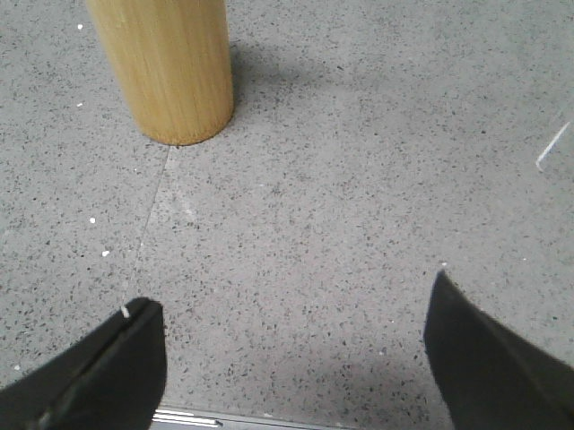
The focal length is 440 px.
- the surface at (268, 287) z-depth: 28.0 centimetres
- the surface at (161, 289) → the surface at (192, 399) length: 6.8 centimetres
- depth of the surface at (192, 399): 24.7 centimetres
